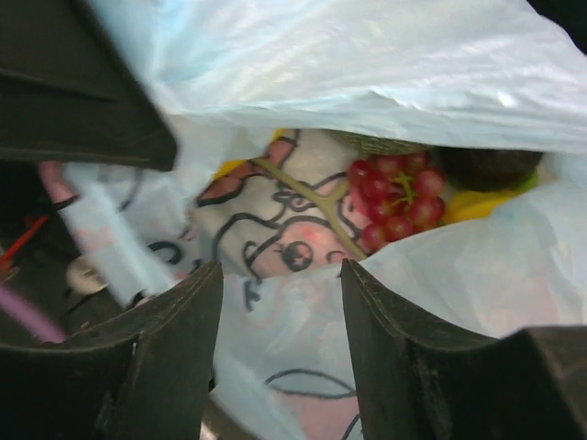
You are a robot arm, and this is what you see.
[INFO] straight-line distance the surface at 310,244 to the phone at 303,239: No phone in this image
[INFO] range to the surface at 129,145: 126 millimeters
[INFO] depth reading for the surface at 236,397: 240 millimeters
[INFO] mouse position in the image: Mouse not found
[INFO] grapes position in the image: 394,196
